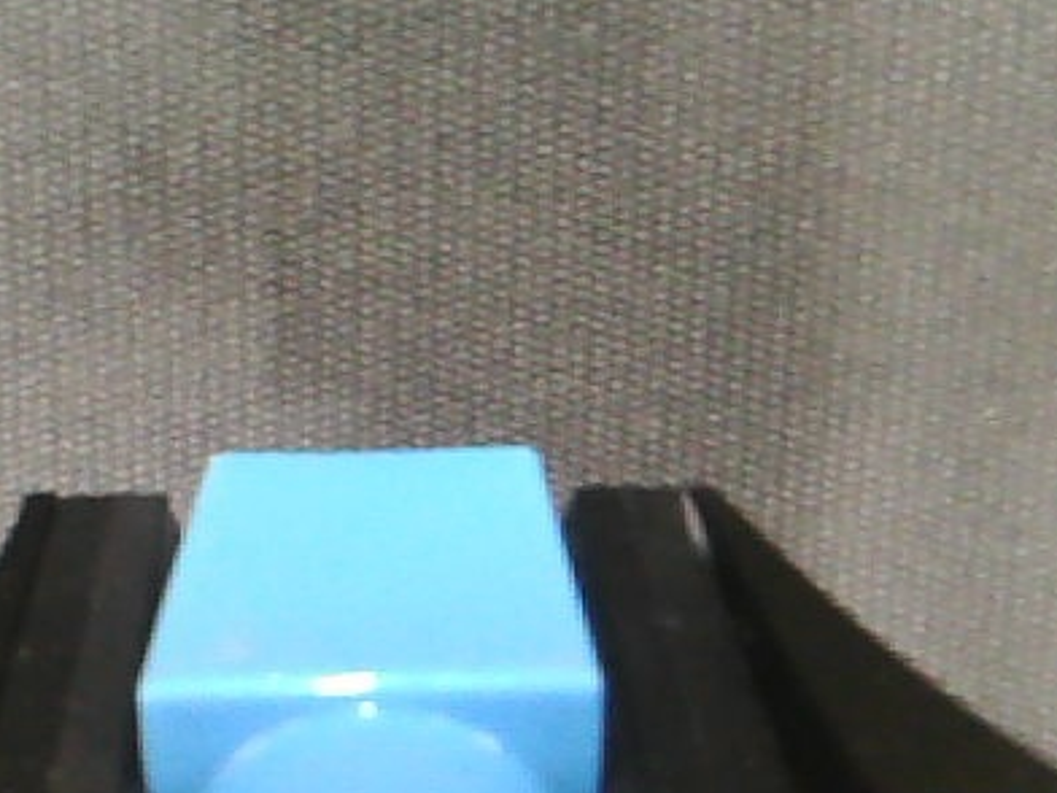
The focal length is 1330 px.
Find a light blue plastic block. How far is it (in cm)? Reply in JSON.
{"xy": [373, 686], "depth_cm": 8.1}
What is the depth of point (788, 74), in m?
0.15
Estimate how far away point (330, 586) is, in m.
0.09
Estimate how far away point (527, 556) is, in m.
0.09
